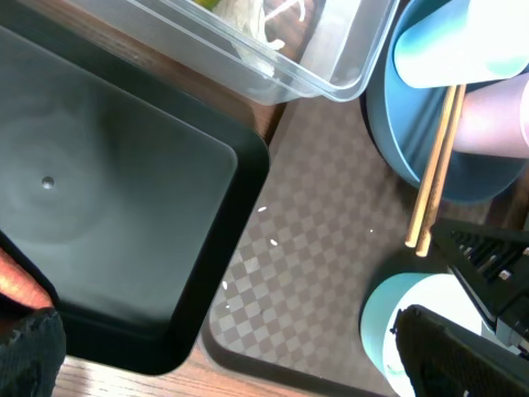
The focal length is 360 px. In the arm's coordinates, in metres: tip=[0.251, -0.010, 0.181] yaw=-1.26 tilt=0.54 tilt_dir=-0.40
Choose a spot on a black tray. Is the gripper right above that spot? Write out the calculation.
Black tray: pixel (106, 175)
Spot straight below the gripper: (136, 229)
Offset right in the image ≈ -0.022 m
Offset up in the image ≈ 0.041 m
Image right, in the arm's axes = (cos(yaw), sin(yaw)) = (cos(-1.26), sin(-1.26)) = (0.306, -0.952)
Image up, in the arm's axes = (-sin(yaw), cos(yaw)) = (0.952, 0.306)
Move = offset right × image right + offset up × image up = -0.022 × (0.306, -0.952) + 0.041 × (0.952, 0.306) = (0.032, 0.033) m
Goal = tip + move = (0.251, -0.010) + (0.032, 0.033) = (0.283, 0.023) m
Length of the move = √(0.032² + 0.033²) = 0.046 m
Lined up (within 0.02 m)? 0.046 ≥ 0.02, so no
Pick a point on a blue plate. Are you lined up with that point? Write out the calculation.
Blue plate: pixel (402, 106)
Spot straight below the gripper: (136, 229)
Offset right in the image ≈ 0.252 m
Offset up in the image ≈ 0.111 m
Image right, in the arm's axes = (cos(yaw), sin(yaw)) = (cos(-1.26), sin(-1.26)) = (0.306, -0.952)
Image up, in the arm's axes = (-sin(yaw), cos(yaw)) = (0.952, 0.306)
Move = offset right × image right + offset up × image up = 0.252 × (0.306, -0.952) + 0.111 × (0.952, 0.306) = (0.183, -0.206) m
Goal = tip + move = (0.251, -0.010) + (0.183, -0.206) = (0.434, -0.216) m
Length of the move = √(0.183² + (-0.206)²) = 0.276 m
Lined up (within 0.02 m)? 0.276 ≥ 0.02, so no
